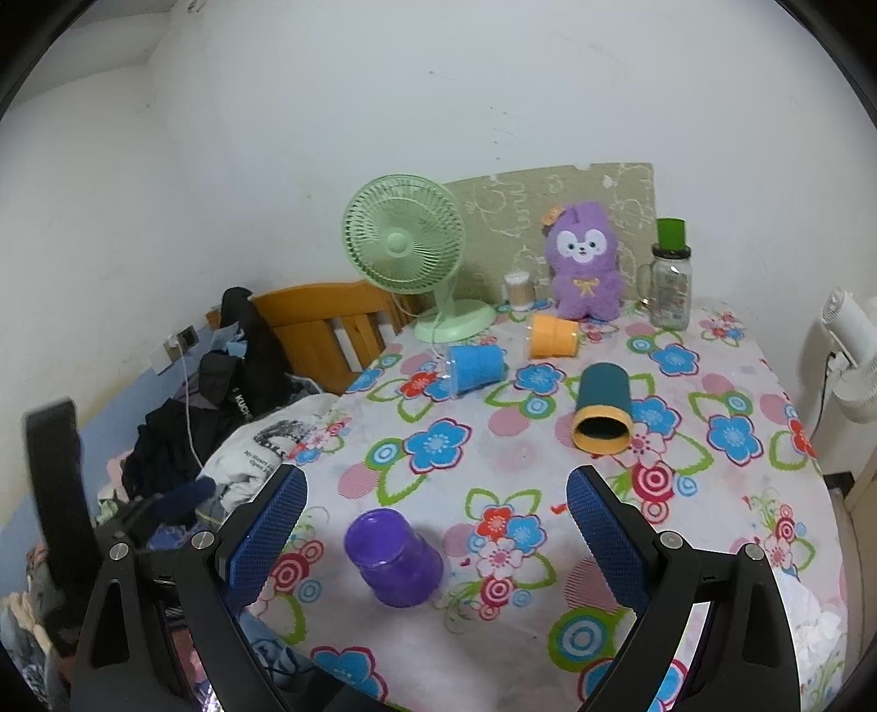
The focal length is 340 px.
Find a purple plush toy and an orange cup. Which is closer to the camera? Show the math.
Purple plush toy: pixel (587, 260), depth ≈ 53.1 cm
Orange cup: pixel (552, 337), depth ≈ 47.8 cm
Comparison: 47.8 < 53.1
Closer to the camera: orange cup
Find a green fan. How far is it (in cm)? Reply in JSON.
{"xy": [406, 241], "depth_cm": 51.2}
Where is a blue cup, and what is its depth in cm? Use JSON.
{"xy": [474, 368], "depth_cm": 46.2}
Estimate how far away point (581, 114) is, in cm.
44.6
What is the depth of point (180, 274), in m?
1.156
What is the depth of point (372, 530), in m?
0.232
